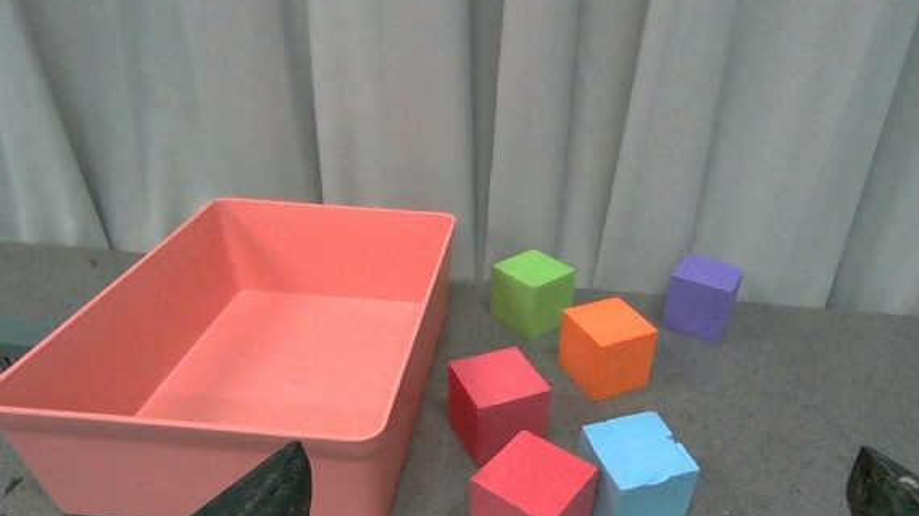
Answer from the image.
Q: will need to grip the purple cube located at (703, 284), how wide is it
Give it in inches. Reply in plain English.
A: The purple cube located at (703, 284) measures 2.5 inches across.
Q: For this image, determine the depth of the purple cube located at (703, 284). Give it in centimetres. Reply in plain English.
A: The purple cube located at (703, 284) is at a depth of 62.8 centimetres.
